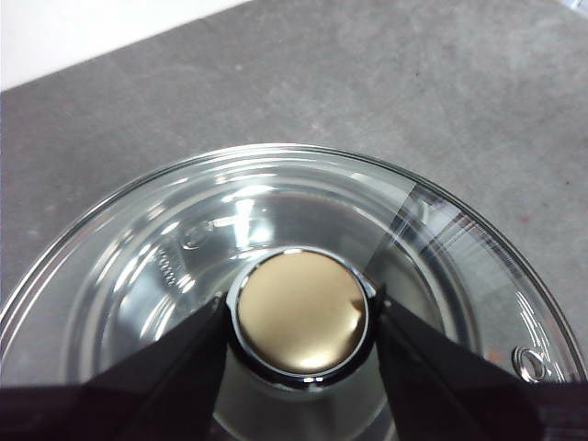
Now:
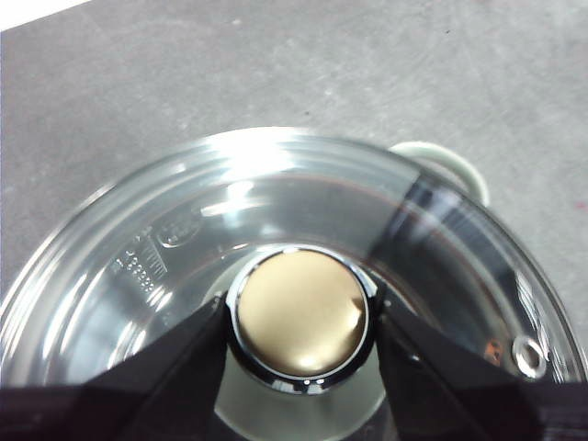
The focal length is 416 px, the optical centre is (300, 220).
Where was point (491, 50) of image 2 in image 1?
[454, 90]
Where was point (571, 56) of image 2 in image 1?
[523, 93]
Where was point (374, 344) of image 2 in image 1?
on the gripper
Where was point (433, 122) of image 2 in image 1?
[402, 150]
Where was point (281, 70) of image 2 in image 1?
[276, 108]
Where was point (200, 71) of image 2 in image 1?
[208, 109]
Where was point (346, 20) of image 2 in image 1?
[331, 65]
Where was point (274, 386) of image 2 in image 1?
moved
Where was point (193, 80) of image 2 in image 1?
[202, 117]
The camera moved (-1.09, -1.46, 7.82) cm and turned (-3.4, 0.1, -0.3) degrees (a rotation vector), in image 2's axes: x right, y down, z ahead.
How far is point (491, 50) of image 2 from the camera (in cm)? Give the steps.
In image 1: (454, 90)
Lens distortion: small
With the camera's turn undone = (454, 90) rotated by (3.4, -0.1, 0.3) degrees = (457, 63)
Parallax in x = 457 - 491 = -34 px
Pixels from centre = 457 - 300 = 157 px
Depth = (focal length × move right - pixels from centre × move ahead) / parallax = (416 × (-1.09) - 157 × 7.82) / (-34) = (-453.44 - 1227.74) / (-34) = -1681.18 / (-34) = 49.4 cm
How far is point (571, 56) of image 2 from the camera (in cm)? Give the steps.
In image 1: (523, 93)
Lens distortion: small
With the camera's turn undone = (523, 93) rotated by (3.4, -0.1, 0.3) degrees = (527, 67)
Parallax in x = 527 - 571 = -44 px
Pixels from centre = 527 - 300 = 227 px
Depth = (focal length × move right - pixels from centre × move ahead) / parallax = (416 × (-1.09) - 227 × 7.82) / (-44) = (-453.44 - 1775.14) / (-44) = -2228.58 / (-44) = 50.6 cm
